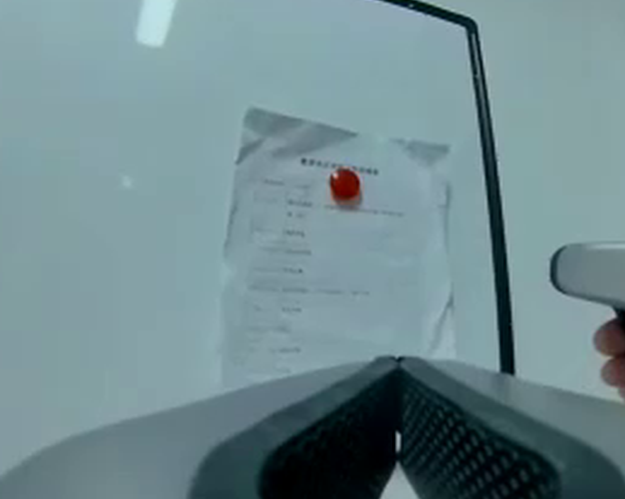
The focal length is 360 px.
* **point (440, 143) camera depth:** 36.4 centimetres
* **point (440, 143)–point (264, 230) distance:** 20.8 centimetres
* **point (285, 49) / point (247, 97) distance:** 6.9 centimetres
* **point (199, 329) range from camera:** 30.8 centimetres
